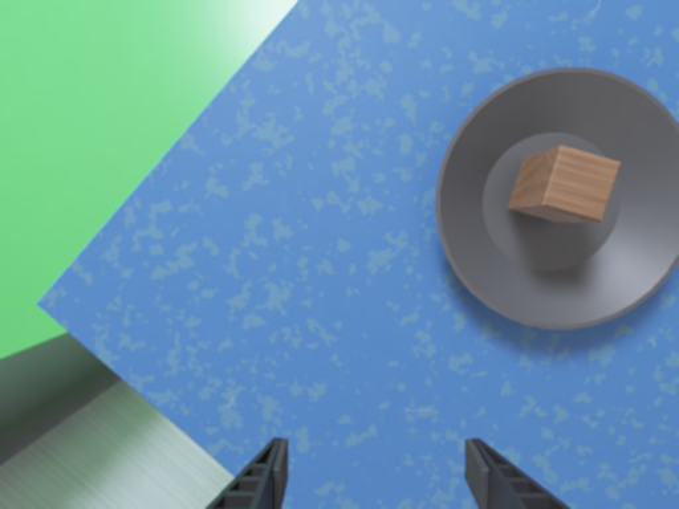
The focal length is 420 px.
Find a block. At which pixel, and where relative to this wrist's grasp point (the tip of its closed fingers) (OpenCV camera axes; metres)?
(564, 186), offset (0.107, -0.105, 0.081)

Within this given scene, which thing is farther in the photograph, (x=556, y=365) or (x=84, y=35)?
(x=84, y=35)

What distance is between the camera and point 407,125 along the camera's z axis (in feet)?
0.908

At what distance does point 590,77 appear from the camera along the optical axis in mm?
252

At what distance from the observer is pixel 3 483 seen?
41.1 centimetres

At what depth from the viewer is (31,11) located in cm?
112.5

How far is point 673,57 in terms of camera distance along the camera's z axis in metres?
0.271

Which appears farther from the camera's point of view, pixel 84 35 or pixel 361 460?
pixel 84 35

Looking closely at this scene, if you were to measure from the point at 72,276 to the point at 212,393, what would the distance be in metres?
0.124

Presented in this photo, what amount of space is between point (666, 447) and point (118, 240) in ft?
1.310

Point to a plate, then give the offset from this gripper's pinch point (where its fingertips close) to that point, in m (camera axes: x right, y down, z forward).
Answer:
[549,252], offset (0.125, -0.070, 0.134)

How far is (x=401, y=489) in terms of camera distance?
29.7cm

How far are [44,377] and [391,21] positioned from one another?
44.4 centimetres

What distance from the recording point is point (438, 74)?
274 millimetres

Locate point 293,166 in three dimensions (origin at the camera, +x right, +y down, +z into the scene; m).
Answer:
(-0.030, -0.058, 0.280)

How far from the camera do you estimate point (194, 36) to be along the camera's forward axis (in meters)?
1.124

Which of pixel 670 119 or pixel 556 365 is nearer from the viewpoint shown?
pixel 670 119

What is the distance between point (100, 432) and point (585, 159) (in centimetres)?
60.7

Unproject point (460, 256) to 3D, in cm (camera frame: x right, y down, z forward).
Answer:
(7.5, 0.1, 26.4)
